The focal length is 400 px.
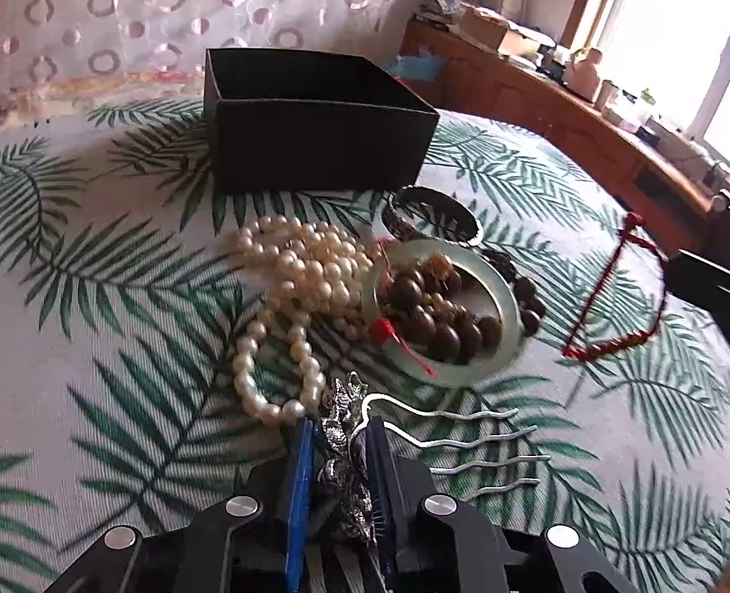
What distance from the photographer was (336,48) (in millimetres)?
1838

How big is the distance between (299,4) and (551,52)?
1233 millimetres

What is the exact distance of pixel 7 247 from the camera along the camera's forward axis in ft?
0.479

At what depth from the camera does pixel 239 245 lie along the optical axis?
17.9 cm

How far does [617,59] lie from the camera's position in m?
1.388

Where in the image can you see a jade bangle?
(510, 310)

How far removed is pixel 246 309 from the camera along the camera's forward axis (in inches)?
6.27

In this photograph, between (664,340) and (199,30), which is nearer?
(664,340)

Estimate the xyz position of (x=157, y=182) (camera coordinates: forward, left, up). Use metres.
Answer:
(0.205, 0.120, 0.069)

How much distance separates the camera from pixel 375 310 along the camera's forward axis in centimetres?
15.7

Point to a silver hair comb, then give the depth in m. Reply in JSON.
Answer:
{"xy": [340, 434], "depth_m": 0.120}

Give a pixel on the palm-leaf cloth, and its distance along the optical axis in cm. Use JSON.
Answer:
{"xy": [16, 310], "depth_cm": 12.6}

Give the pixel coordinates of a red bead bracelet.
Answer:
(614, 302)

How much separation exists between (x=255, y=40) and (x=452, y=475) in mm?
2142

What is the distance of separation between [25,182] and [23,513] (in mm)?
211

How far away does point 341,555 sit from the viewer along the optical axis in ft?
0.340

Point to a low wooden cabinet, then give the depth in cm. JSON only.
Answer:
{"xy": [569, 108], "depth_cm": 122.1}

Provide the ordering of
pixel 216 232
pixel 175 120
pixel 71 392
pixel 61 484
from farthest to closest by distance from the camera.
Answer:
pixel 175 120, pixel 216 232, pixel 71 392, pixel 61 484

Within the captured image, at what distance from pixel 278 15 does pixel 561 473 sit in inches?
84.79

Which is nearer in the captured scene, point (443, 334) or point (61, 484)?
point (61, 484)

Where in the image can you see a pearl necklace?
(302,277)

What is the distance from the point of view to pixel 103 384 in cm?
11.9

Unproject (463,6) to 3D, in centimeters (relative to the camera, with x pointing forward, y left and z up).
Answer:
(151.2, -49.2, 140.8)
